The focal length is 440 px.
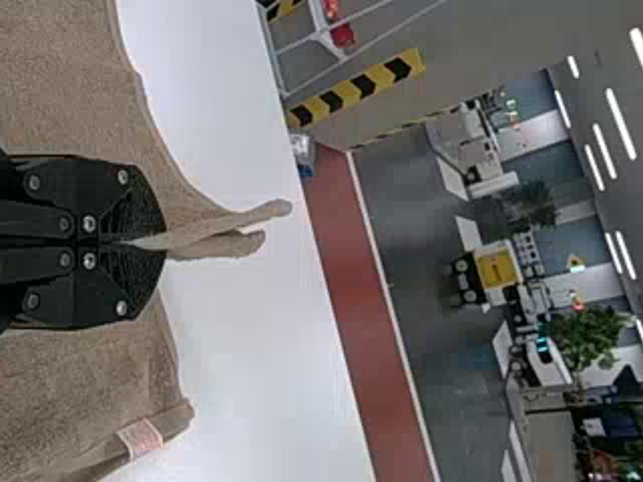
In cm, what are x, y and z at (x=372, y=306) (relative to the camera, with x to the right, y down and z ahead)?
(35.1, 44.8, 301.3)

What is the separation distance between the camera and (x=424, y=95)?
2479mm

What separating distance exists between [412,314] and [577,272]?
11263 mm

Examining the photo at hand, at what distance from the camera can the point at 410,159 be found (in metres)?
5.171

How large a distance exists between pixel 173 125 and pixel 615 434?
497.30 inches

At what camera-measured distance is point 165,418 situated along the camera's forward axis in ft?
0.977

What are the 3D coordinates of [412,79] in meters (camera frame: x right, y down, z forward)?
(0.471, -0.837, 2.255)

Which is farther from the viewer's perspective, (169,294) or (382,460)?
(382,460)

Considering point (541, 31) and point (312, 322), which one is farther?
point (541, 31)

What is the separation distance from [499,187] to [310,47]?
24.395 feet

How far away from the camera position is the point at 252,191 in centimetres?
49.6

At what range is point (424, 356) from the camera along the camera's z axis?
141.14 inches

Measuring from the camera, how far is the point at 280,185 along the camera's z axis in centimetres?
55.1

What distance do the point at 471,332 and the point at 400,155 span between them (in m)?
2.288

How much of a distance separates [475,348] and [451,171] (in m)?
3.410

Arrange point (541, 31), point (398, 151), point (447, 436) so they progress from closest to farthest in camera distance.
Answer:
point (541, 31) → point (447, 436) → point (398, 151)

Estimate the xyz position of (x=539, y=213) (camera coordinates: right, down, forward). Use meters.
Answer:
(6.460, -0.808, 13.021)

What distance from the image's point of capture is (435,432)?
10.728 feet

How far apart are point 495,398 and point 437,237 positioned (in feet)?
6.922

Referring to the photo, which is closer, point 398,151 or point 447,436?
point 447,436

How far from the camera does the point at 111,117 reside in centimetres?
33.6

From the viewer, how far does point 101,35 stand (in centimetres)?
34.5

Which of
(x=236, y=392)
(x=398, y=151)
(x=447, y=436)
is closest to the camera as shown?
(x=236, y=392)
